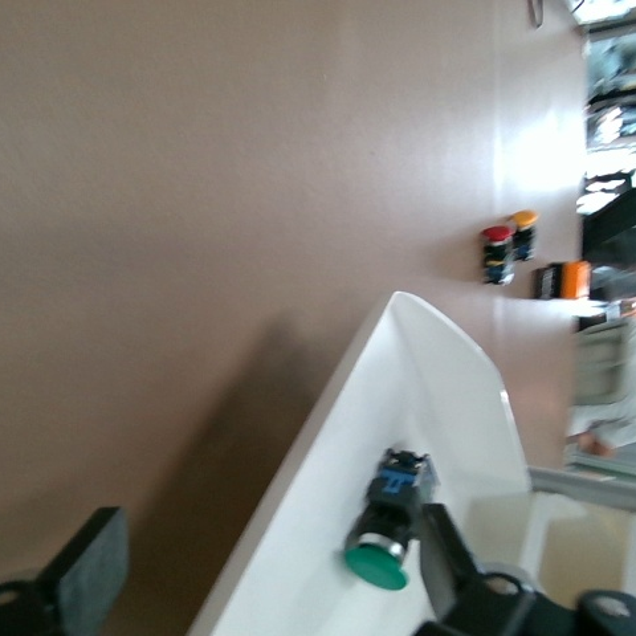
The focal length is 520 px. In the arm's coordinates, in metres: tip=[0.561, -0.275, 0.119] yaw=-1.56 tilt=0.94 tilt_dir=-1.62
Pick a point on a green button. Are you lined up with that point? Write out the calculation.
Green button: pixel (375, 566)
Where the gripper would land if lowered vertically: (66, 439)
Gap right in the picture ≈ 0.130 m
Gap up in the picture ≈ -0.100 m
Picture right, in the arm's axes = (cos(yaw), sin(yaw)) = (cos(-1.56), sin(-1.56)) = (0.011, -1.000)
Picture up, in the arm's axes = (-sin(yaw), cos(yaw)) = (1.000, 0.011)
Move = gap right · picture right + gap up · picture up = 0.130 · (0.011, -1.000) + (-0.100) · (1.000, 0.011) = (-0.099, -0.131) m
Target = tip + move = (0.561, -0.275) + (-0.099, -0.131) = (0.462, -0.406) m
Distance to move = √((-0.099)² + (-0.131)²) = 0.164 m
Lined up (within 0.02 m)? 0.164 ≥ 0.02, so no
